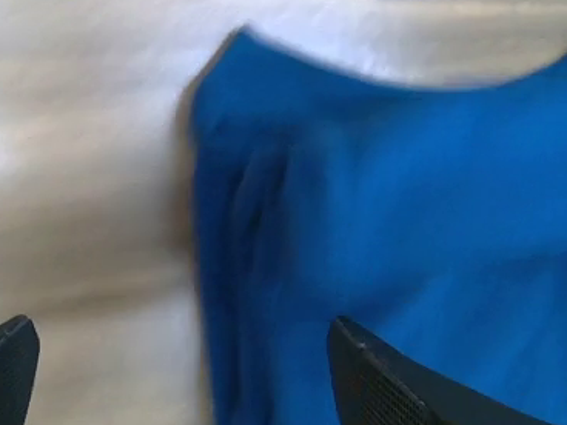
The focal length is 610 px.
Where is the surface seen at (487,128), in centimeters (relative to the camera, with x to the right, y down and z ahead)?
(5.5, -2.3, 17.5)

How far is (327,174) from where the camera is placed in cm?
15.7

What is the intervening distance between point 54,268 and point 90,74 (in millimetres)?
60

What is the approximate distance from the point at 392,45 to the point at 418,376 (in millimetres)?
136

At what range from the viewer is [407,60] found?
21.5cm

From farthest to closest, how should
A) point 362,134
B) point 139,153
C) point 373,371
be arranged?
point 139,153 → point 362,134 → point 373,371

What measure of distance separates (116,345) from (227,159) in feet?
0.230

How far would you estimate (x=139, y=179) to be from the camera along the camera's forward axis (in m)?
0.185

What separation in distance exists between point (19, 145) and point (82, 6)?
44mm

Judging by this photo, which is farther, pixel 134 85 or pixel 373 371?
pixel 134 85

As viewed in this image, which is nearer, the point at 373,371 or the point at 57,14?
the point at 373,371

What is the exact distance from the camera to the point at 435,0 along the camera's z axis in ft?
0.707

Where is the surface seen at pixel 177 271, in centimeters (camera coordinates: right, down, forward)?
(-3.5, 1.9, 19.4)

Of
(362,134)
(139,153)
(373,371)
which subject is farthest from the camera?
(139,153)

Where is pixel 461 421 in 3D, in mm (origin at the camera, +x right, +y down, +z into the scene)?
(24, 29, 84)

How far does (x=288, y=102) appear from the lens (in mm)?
196

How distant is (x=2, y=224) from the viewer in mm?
171

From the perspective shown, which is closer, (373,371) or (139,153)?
(373,371)

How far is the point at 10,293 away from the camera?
0.174m

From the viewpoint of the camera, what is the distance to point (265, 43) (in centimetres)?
19.4

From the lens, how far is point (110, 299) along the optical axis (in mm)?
187

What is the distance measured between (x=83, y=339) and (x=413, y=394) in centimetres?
12.4

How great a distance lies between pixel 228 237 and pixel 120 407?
0.068m
